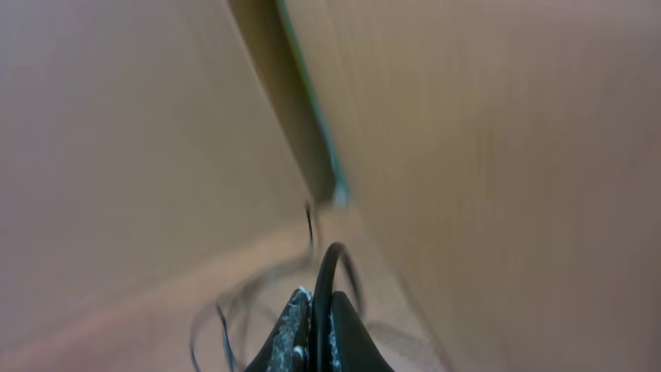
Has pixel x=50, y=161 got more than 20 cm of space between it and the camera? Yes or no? yes
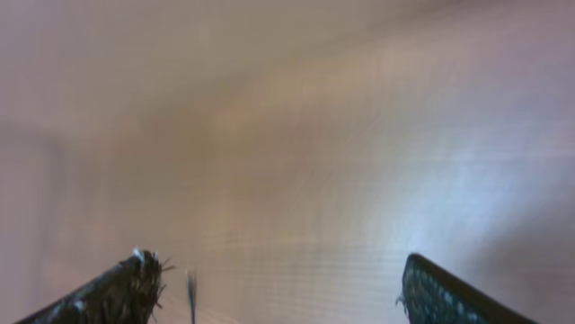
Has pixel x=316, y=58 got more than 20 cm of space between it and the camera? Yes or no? yes
